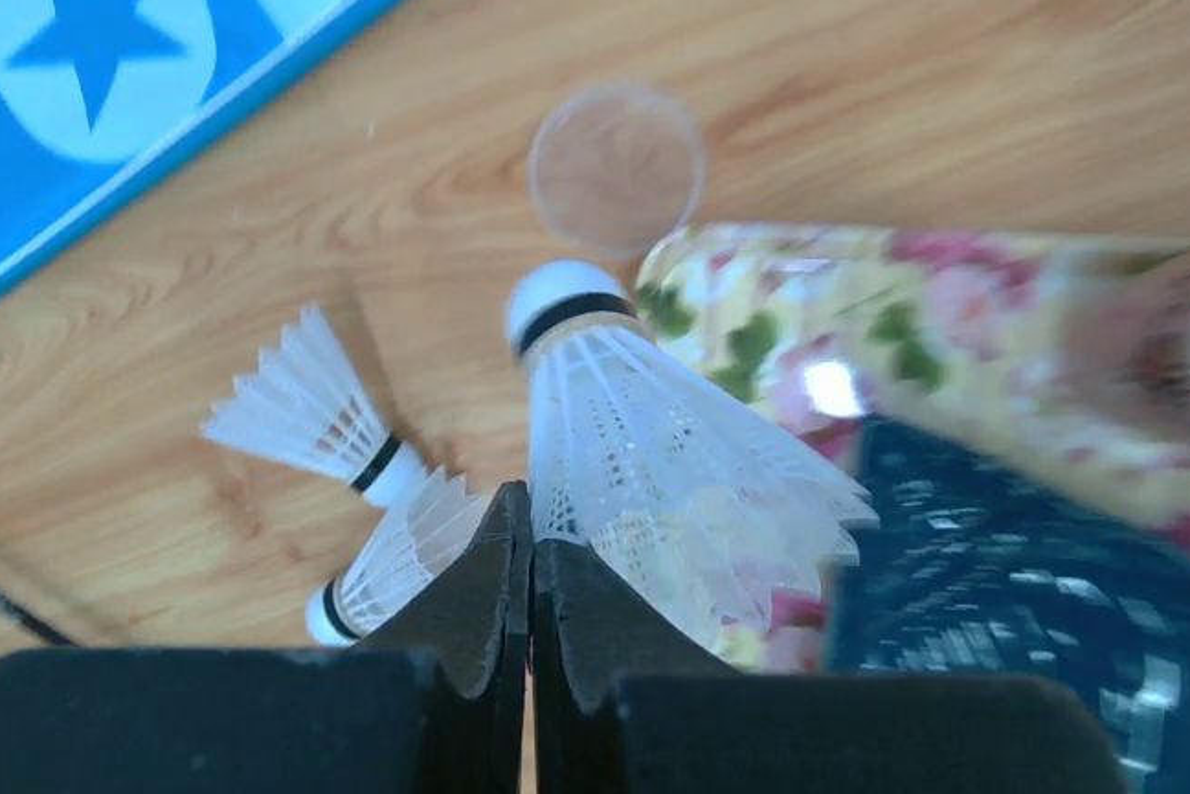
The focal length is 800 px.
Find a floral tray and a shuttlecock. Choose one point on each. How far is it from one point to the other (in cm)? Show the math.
Floral tray: pixel (939, 306), depth ≈ 28.6 cm
Shuttlecock: pixel (300, 419), depth ≈ 27.9 cm
Gap in the image plane ≈ 23.2 cm
Depth gap = 28.6 − 27.9 = 0.7 cm
Straight-line distance = √(gap in the image plane² + depth gap²) = √(23.2² + 0.7²) = 23.2 cm
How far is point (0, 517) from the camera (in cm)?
33.6
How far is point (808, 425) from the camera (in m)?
0.292
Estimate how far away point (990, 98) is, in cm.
28.4
